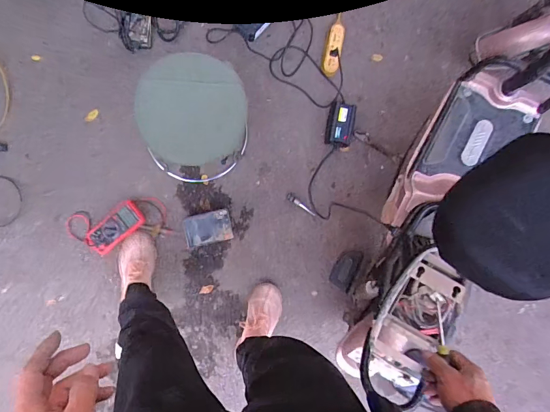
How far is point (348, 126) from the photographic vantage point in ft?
4.04

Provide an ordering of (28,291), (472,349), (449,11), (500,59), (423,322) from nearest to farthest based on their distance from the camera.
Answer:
(423,322) < (500,59) < (28,291) < (449,11) < (472,349)

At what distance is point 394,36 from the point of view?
129.6cm

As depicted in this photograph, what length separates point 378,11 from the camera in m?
1.25

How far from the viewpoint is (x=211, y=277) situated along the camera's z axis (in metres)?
1.24

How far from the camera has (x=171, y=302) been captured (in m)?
1.20

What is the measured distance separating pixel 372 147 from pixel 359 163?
0.224 ft

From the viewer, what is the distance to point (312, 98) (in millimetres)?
1250

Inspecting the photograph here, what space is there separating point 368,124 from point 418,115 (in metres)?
0.17

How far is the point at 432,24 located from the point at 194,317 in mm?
1295

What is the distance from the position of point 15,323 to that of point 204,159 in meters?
0.85

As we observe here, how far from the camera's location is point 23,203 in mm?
1123

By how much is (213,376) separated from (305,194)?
69.9 cm

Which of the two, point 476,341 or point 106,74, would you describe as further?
point 476,341

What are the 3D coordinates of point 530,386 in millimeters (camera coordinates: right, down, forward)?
(972, 693, 1485)

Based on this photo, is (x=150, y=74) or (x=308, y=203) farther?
(x=308, y=203)

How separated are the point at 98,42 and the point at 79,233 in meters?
0.63

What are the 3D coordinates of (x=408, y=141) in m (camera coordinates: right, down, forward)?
(0.443, -0.218, 1.271)

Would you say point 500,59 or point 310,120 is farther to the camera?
point 310,120

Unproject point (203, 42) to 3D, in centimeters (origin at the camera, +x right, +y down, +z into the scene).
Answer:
(-24.2, -54.9, 120.7)

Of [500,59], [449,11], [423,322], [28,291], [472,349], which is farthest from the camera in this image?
[472,349]

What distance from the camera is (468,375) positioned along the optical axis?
536 mm

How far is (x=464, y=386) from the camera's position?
52.6cm
